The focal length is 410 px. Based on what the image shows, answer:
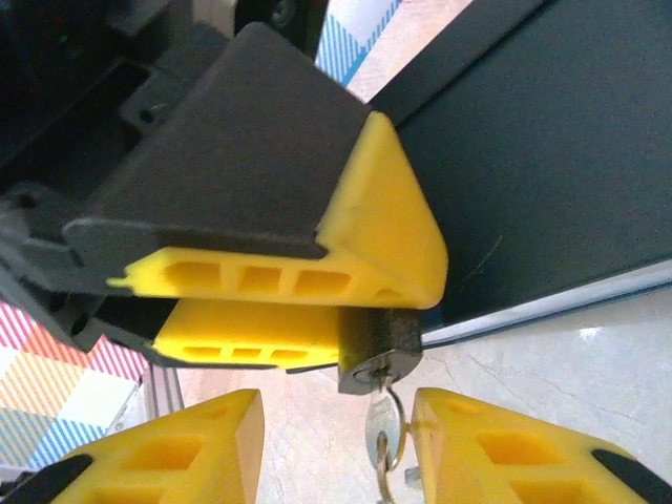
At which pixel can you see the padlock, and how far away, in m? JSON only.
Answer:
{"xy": [380, 338], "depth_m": 0.087}

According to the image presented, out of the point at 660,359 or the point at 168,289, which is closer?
the point at 168,289

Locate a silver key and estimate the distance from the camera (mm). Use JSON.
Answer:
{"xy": [383, 421], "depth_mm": 94}

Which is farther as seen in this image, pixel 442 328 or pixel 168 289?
pixel 442 328

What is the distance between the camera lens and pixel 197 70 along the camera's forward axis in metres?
0.080

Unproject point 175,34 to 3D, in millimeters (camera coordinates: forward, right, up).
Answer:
(89, -34, 48)

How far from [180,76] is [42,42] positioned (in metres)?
0.021

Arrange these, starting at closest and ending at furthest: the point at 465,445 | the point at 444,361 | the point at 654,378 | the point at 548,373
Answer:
the point at 465,445 → the point at 654,378 → the point at 548,373 → the point at 444,361

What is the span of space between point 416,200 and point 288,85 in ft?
0.108

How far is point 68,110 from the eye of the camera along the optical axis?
0.228ft

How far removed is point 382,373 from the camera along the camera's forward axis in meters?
0.092

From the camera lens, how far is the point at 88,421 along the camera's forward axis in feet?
2.013

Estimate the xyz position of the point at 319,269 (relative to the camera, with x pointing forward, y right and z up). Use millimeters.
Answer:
(69, -2, -3)

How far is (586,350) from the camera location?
0.197 meters

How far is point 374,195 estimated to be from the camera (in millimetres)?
72

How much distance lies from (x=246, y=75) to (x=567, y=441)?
0.082m

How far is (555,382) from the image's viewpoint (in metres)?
0.200

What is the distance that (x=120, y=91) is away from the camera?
79mm

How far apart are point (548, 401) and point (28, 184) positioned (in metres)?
0.220
